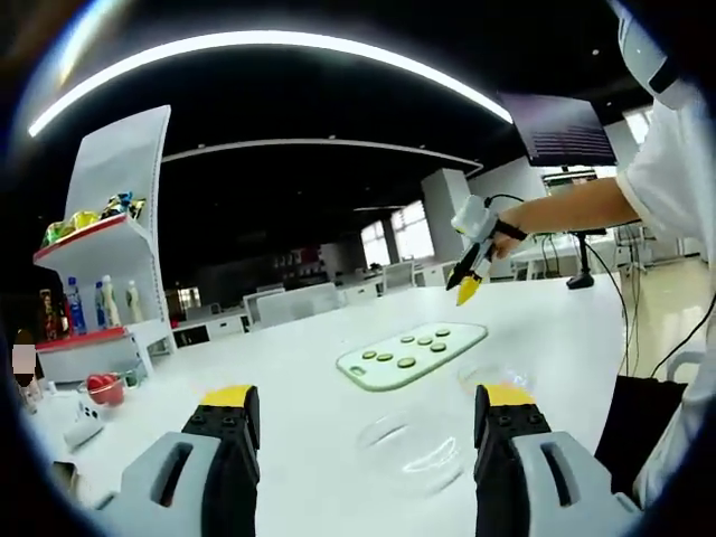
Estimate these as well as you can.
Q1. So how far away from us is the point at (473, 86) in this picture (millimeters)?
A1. 1770 millimeters.

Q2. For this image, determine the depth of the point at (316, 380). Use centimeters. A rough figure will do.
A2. 39 centimeters.

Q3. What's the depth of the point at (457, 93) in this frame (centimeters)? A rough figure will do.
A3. 183 centimeters.

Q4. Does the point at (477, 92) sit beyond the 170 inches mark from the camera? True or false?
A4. False.

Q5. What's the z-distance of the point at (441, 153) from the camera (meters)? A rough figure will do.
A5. 3.58 meters.

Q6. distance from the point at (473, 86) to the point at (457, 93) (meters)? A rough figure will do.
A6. 0.25 meters.

